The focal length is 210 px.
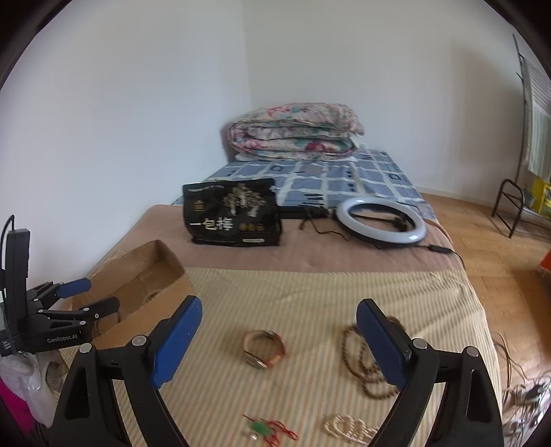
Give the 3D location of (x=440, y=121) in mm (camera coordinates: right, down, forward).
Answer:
(1230, -886, 1049)

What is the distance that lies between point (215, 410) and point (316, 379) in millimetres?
143

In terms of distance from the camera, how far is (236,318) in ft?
1.070

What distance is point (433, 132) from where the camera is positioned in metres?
1.123

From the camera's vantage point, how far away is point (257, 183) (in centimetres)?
43.3

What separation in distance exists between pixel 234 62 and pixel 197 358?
61.36 inches

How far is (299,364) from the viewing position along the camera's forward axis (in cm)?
25.3

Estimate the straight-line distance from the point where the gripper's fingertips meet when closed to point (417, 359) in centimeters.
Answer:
9.0

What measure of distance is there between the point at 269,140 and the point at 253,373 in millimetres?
1106

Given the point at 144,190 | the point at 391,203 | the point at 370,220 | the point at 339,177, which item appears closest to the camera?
the point at 370,220

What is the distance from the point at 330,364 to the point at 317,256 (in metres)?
0.236

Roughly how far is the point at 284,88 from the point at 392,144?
901 millimetres

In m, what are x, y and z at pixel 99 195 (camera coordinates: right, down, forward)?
(-0.536, -0.130, 0.465)

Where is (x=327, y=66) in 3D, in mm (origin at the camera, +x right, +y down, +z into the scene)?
(357, -1212, 1092)

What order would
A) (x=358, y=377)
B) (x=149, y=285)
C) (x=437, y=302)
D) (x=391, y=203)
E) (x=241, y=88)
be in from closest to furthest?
(x=358, y=377) → (x=437, y=302) → (x=149, y=285) → (x=391, y=203) → (x=241, y=88)

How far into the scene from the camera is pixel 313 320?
0.312 m

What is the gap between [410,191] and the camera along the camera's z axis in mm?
733

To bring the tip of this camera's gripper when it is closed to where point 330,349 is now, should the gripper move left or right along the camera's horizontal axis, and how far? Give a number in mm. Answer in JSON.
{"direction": "right", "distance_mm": 75}

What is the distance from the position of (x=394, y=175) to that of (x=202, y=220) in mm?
897

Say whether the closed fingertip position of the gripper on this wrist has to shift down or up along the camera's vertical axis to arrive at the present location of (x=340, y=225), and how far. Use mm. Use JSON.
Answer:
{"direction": "up", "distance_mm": 70}

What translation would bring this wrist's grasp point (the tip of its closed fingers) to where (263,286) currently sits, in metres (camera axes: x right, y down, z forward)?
(-0.026, 0.051, 0.252)

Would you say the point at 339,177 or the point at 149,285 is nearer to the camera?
the point at 149,285

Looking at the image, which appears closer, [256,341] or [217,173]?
[256,341]

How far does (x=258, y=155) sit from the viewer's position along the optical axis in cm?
113.1

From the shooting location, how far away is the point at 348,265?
41.0 cm

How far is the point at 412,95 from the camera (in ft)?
3.371

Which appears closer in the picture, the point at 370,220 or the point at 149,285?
the point at 149,285
